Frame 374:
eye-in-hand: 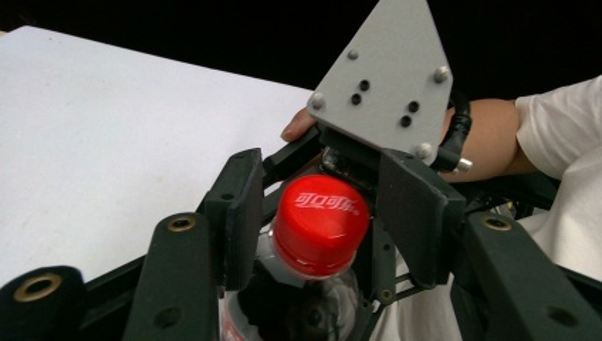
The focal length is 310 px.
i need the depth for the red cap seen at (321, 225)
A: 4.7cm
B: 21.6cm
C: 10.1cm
C
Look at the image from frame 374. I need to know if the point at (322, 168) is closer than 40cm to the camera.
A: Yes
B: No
A
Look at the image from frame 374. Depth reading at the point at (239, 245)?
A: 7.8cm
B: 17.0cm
A
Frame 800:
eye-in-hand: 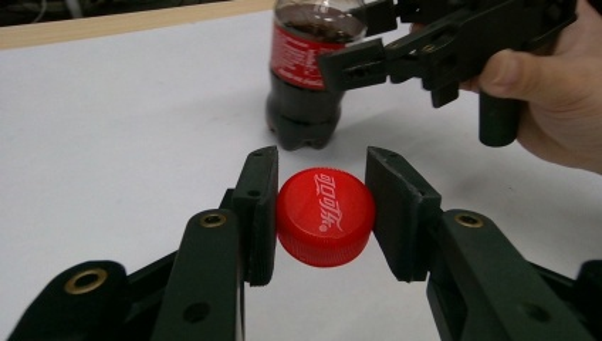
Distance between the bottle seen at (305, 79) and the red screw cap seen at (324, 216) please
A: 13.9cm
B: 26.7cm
A
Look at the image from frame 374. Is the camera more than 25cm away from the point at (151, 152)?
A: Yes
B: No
A
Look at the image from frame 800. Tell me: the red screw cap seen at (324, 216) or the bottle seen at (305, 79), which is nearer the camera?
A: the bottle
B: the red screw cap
B
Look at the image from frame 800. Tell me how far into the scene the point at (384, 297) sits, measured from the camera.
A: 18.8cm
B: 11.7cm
A
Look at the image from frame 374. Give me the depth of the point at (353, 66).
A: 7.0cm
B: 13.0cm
B
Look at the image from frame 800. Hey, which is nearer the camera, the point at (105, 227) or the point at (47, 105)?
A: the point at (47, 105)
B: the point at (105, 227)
B
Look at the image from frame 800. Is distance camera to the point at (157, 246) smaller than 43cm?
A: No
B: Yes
B
